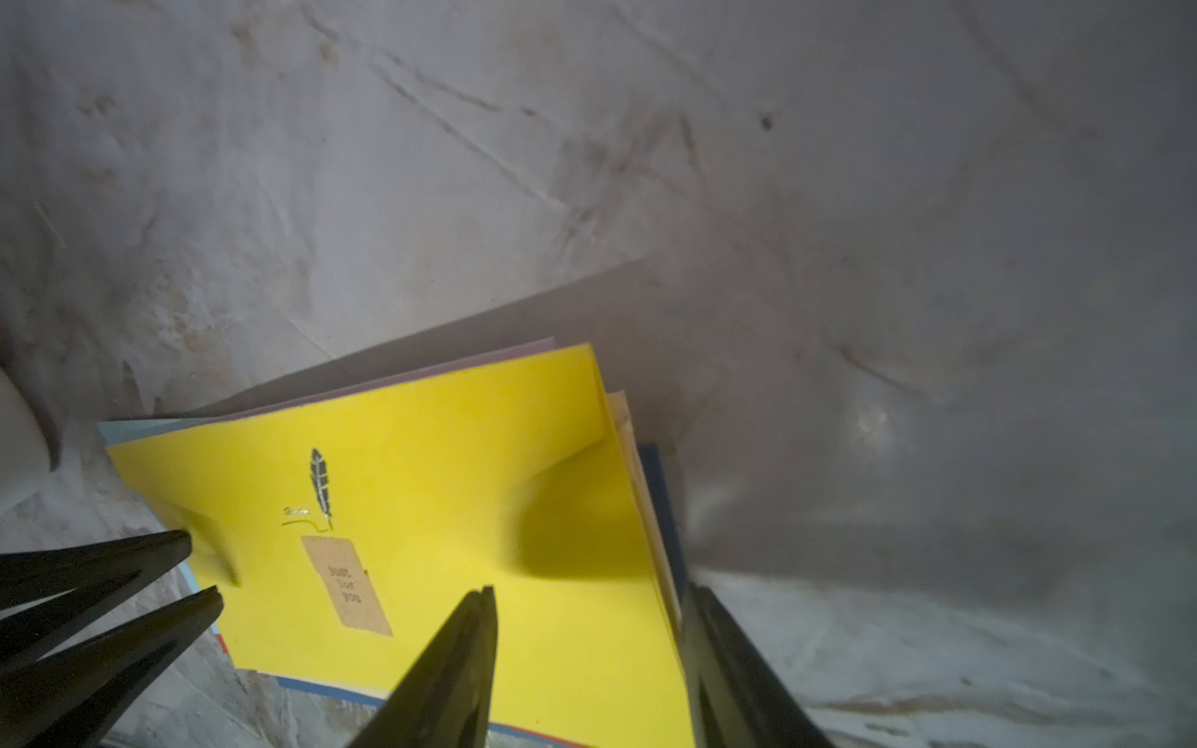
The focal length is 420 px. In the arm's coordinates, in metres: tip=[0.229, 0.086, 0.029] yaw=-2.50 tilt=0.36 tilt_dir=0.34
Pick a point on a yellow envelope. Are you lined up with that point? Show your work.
Yellow envelope: at (480, 481)
Going straight down, the gripper lands at: (599, 593)
Offset right in the image ≈ -0.030 m
Offset up in the image ≈ 0.022 m
Image right, in the arm's axes = (cos(yaw), sin(yaw)) = (cos(-2.50), sin(-2.50)) = (-0.801, -0.598)
Image up, in the arm's axes = (-sin(yaw), cos(yaw)) = (0.598, -0.801)
Move = offset right × image right + offset up × image up = -0.030 × (-0.801, -0.598) + 0.022 × (0.598, -0.801) = (0.037, 0.000) m
Goal = tip + move = (0.229, 0.086) + (0.037, 0.000) = (0.266, 0.086) m
Length of the move = √(0.037² + 0.000²) = 0.037 m
Lined up (within 0.02 m)? 0.037 ≥ 0.02, so no
